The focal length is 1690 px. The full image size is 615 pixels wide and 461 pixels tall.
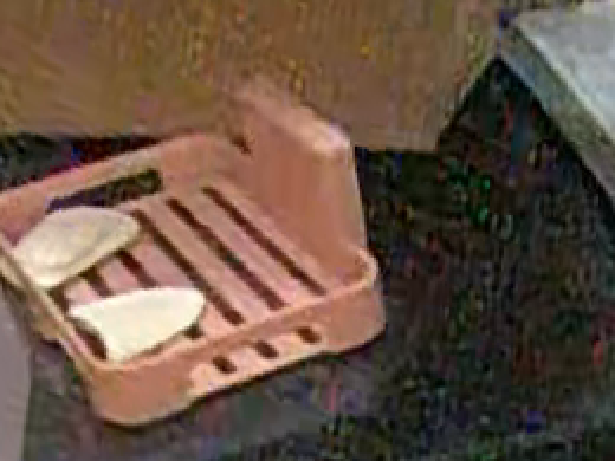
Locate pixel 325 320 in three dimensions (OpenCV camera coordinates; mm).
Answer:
(5, 24, 453)

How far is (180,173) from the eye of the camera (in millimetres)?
550

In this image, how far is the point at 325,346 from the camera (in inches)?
17.97

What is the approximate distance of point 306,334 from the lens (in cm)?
45.7

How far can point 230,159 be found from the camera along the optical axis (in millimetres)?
532

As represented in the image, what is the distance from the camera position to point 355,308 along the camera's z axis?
45.4 centimetres

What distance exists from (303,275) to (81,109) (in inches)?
6.29

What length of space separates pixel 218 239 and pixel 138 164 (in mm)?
44

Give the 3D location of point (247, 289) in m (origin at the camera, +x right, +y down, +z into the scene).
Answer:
(-0.017, 0.017, 0.483)

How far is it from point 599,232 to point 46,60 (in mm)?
210

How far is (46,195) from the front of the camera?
54.3 cm

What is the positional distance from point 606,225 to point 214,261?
12.7cm

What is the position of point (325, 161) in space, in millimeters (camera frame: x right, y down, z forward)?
(5, -20, 484)

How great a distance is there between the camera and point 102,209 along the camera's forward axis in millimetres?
544

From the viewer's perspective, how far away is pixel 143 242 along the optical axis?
0.525 meters

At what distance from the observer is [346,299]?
0.449 meters
